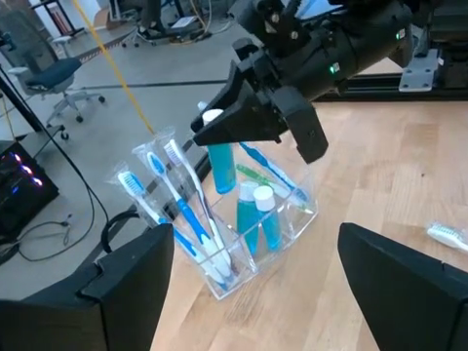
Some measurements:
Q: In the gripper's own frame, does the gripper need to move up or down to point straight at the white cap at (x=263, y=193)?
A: down
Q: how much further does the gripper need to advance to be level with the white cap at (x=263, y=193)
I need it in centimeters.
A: 23.4 centimeters
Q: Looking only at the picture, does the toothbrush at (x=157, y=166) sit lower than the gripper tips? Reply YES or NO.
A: NO
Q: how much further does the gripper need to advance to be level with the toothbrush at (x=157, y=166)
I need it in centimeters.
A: 23.7 centimeters
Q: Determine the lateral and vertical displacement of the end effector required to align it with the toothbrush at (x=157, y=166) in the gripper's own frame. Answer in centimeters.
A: 8.7 centimeters to the left, 5.1 centimeters down
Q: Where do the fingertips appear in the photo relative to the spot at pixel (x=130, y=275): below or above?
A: above
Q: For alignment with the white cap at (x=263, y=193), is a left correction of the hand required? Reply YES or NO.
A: NO
